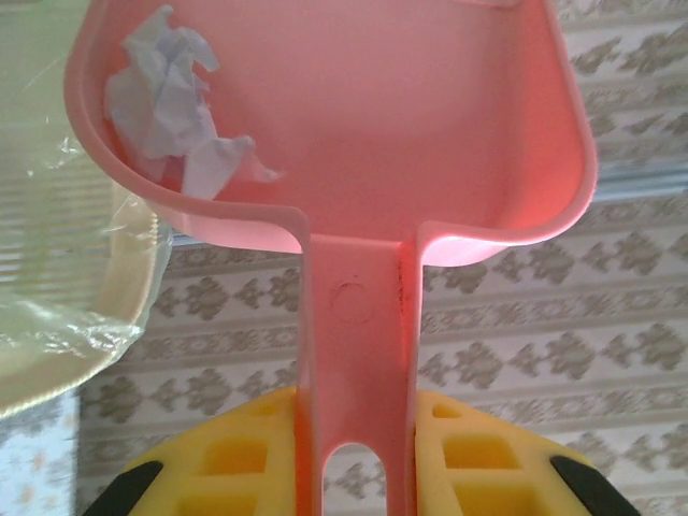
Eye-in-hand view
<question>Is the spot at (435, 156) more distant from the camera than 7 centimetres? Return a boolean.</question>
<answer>true</answer>
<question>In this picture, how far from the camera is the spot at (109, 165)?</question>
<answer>8.7 centimetres</answer>
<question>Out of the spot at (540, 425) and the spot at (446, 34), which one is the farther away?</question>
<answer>the spot at (540, 425)</answer>
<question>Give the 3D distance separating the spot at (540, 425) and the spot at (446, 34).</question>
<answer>59.2 centimetres</answer>
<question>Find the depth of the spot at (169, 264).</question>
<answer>67.3 centimetres</answer>
